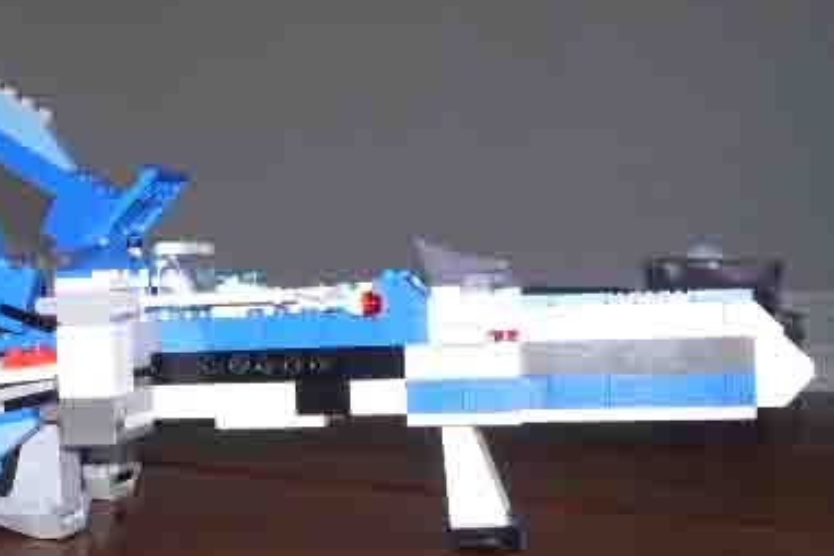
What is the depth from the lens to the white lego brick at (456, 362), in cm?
38.8
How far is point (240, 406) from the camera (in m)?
0.404
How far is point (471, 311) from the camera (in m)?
0.398
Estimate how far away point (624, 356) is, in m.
0.390
